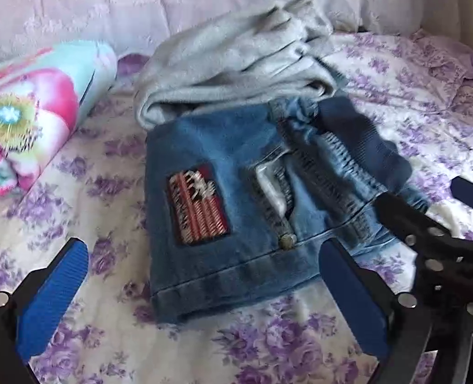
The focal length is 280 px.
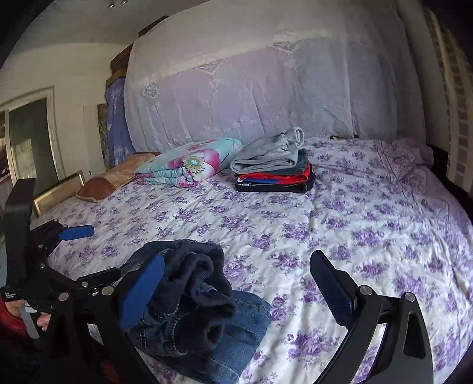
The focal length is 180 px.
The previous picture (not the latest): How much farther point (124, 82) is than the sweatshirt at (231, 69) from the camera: 28.5 cm.
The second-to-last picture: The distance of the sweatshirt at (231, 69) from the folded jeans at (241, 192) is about 14.3 cm.
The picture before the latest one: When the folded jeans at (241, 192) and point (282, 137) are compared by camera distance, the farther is point (282, 137).
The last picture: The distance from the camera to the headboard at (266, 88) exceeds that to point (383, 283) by 58.7 cm.
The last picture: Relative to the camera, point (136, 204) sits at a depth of 62.2 cm.
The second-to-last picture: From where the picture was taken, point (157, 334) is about 17.0 cm away.
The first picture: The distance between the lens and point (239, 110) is 25.3 cm.
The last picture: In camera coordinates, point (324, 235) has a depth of 35.5 cm.
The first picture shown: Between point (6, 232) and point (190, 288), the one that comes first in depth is point (190, 288).
